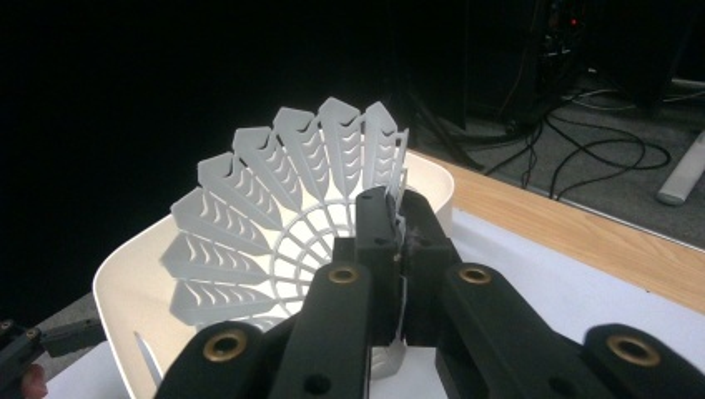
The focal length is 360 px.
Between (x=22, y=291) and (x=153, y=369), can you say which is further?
(x=22, y=291)

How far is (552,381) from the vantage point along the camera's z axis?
0.049 m

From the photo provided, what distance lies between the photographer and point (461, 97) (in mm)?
1484

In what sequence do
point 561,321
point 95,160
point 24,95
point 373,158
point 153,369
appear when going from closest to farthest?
point 373,158
point 153,369
point 561,321
point 24,95
point 95,160

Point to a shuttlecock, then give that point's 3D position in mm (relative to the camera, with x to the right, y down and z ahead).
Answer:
(275, 216), at (-35, 8, 165)

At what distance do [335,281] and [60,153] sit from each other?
1217mm

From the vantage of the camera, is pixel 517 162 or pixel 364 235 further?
pixel 517 162

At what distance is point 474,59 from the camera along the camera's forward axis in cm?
139.8

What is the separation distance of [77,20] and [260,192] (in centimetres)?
108.1

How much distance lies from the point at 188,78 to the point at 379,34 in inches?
28.74

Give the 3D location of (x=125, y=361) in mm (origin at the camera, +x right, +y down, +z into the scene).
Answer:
(-137, 98, 216)

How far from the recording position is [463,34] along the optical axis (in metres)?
1.322

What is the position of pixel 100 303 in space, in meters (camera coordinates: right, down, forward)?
(-0.176, 0.073, 0.252)

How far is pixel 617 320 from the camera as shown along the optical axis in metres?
0.320

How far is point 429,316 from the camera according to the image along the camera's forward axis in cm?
8.0

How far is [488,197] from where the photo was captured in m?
0.498

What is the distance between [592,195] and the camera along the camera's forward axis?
125.4 centimetres

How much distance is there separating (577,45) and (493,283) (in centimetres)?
187.7
